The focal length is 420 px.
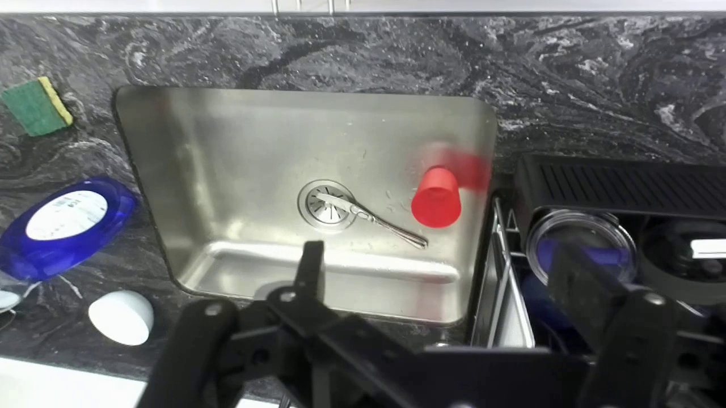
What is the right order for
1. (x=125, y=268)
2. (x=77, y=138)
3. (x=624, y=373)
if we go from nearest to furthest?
(x=624, y=373) → (x=77, y=138) → (x=125, y=268)

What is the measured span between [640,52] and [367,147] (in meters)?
0.39

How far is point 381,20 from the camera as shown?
453 mm

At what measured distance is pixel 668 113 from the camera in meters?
0.46

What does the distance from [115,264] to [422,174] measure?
592 millimetres

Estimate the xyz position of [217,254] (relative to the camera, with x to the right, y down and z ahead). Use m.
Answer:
(-0.301, 0.102, 0.862)

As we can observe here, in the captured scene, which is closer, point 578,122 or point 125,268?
point 578,122

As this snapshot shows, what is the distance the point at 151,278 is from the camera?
78.2 cm

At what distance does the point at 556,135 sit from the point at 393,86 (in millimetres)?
202

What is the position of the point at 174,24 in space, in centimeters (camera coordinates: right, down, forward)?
(-22.0, -21.3, 48.8)

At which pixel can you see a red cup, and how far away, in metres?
[437,199], 0.630 metres

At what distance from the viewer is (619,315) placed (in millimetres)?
101

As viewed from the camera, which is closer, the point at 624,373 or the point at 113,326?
the point at 624,373

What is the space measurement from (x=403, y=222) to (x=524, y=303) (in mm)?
371

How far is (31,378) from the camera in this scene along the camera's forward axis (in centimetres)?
81.7

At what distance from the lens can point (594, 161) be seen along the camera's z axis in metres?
0.45

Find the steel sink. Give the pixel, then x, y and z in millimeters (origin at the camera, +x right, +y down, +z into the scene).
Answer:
(244, 153), at (-215, -95, 756)

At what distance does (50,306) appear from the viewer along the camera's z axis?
0.89 m

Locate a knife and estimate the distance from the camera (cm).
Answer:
(374,219), 76.6 cm

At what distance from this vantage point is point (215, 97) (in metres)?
0.70
